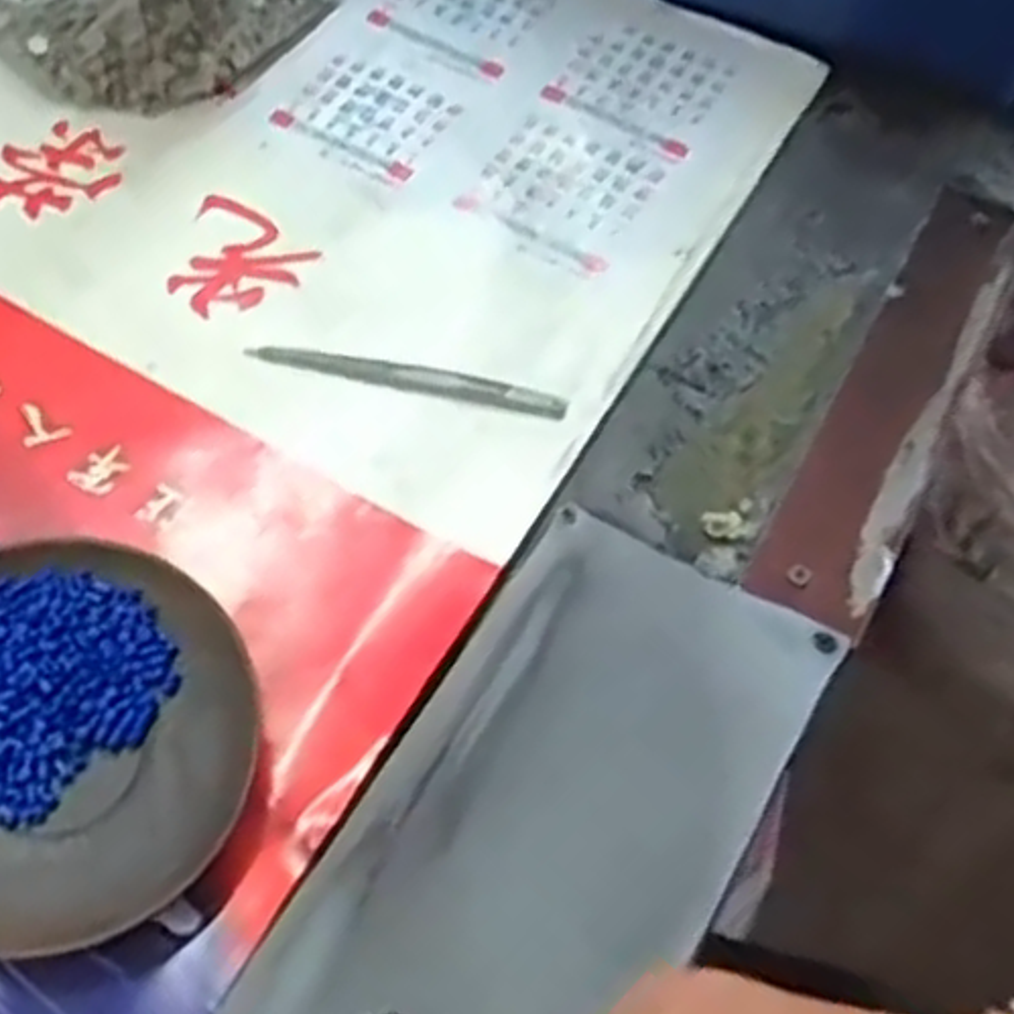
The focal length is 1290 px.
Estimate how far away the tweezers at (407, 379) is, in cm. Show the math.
Edges: (253, 349), (567, 408)
Real size parallel to the image plane ≈ 10.7 cm
Size in the image = √((567 − 253)² + (408 − 349)²) = 319 px
Depth = focal length × real size / size in the image = 1290 × 10.7 / 319 = 43.3 cm
